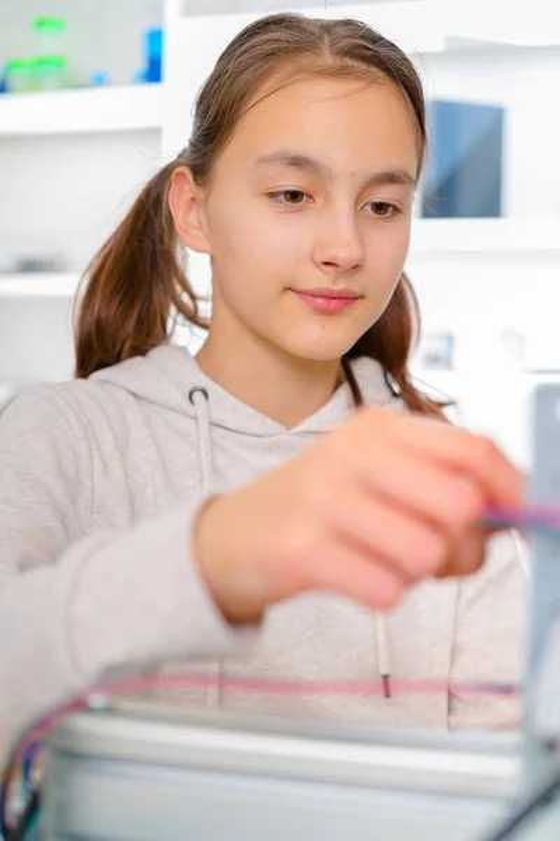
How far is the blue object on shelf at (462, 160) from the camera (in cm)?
225.0
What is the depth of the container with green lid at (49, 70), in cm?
260.5
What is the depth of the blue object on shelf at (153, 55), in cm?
251.8
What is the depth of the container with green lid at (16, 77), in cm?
262.1
